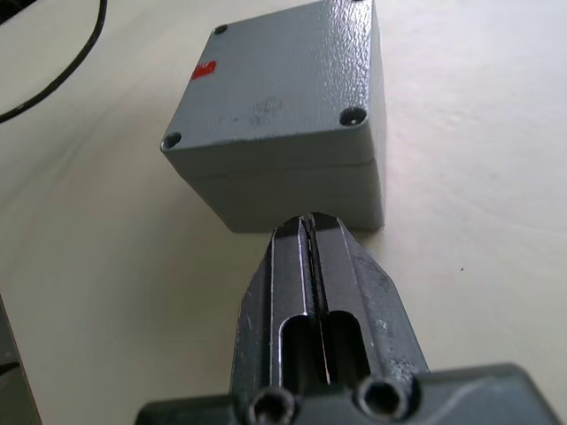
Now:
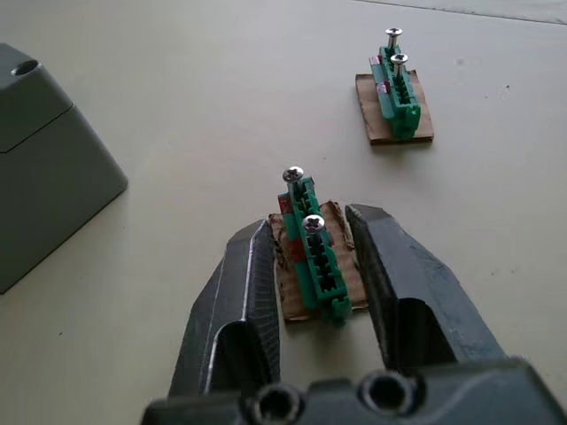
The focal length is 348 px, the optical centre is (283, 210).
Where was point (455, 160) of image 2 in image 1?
out of view
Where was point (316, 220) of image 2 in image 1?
moved
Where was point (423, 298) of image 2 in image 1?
on the gripper
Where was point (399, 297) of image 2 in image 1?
on the gripper
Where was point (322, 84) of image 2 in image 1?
out of view
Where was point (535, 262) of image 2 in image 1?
out of view
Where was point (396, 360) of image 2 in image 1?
on the gripper
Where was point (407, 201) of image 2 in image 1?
out of view
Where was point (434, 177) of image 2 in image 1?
out of view
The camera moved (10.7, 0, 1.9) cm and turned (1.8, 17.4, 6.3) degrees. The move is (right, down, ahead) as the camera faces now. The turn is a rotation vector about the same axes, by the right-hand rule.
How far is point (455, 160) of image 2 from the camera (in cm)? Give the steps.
Same point in image 1: out of view, so can't triangulate
Depth ≈ 12.8 cm
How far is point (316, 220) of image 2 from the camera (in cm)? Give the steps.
Same point in image 1: it moved, so can't triangulate
Depth ≈ 10.0 cm
